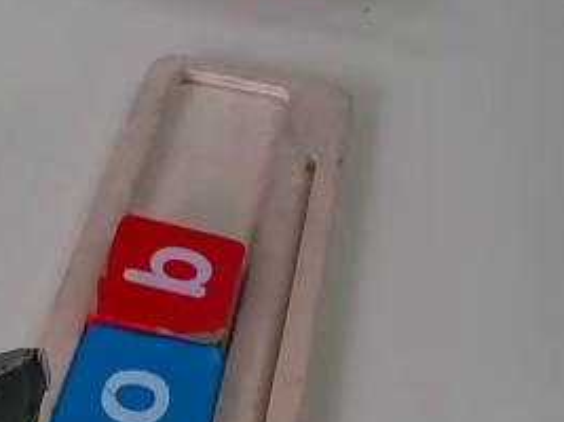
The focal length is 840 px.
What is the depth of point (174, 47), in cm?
24.6
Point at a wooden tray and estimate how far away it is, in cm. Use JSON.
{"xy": [227, 150], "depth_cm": 22.3}
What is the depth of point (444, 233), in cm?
21.8
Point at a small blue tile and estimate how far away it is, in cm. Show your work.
Position in the image: (138, 397)
Edges: (65, 382), (212, 415)
Span in the image = √((212 - 65)² + (415 - 382)²) = 151 px
Physical span ≈ 3.1 cm
Distance = focal length × physical span / span in the image = 840 × 3.1 / 151 = 17.2 cm
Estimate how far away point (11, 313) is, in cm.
18.9
